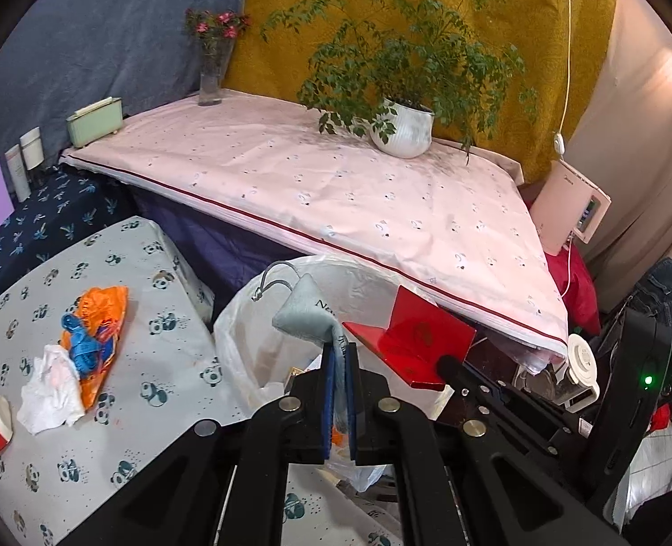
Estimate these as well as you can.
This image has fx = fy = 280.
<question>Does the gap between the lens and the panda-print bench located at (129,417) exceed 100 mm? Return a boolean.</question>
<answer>True</answer>
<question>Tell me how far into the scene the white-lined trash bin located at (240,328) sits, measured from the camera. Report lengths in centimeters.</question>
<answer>27.0 cm</answer>
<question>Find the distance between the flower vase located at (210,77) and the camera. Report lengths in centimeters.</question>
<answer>76.3 cm</answer>
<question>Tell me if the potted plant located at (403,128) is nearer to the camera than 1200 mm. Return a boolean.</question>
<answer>True</answer>
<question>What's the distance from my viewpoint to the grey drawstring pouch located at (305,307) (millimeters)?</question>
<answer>135 mm</answer>
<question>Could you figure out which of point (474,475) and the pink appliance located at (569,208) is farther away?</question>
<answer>The pink appliance located at (569,208)</answer>
